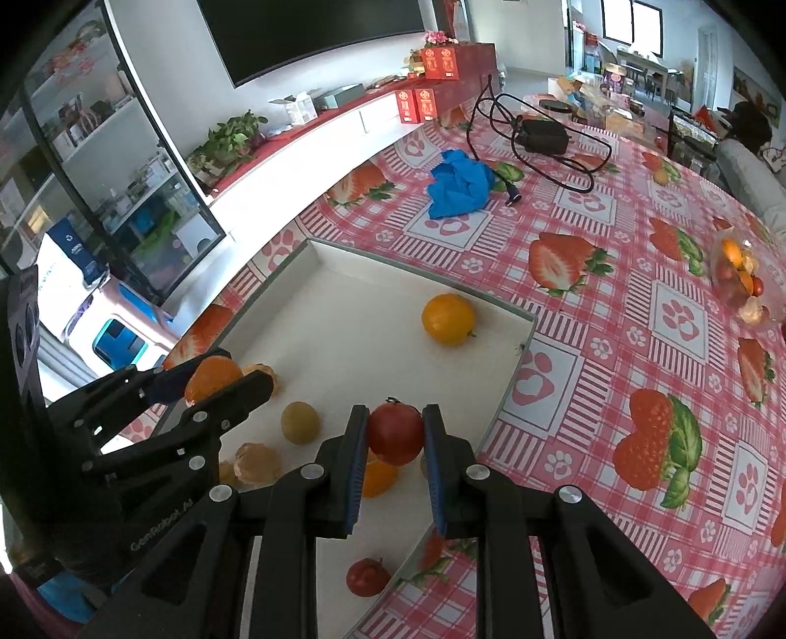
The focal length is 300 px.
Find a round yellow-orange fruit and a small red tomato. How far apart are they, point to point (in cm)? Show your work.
Round yellow-orange fruit: at (448, 318), depth ≈ 19.5 cm
Small red tomato: at (396, 433), depth ≈ 10.4 cm
Offset across the image ≈ 5.7 cm
Depth offset = 19.5 − 10.4 = 9.1 cm
Straight-line distance = √(offset across the image² + depth offset²) = √(5.7² + 9.1²) = 10.7 cm
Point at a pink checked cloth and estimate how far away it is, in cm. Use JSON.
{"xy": [614, 374], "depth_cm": 17.7}
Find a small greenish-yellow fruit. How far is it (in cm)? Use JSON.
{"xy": [300, 421], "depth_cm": 17.9}
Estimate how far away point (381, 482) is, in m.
0.150
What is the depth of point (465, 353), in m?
0.208
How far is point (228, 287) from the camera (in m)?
0.250
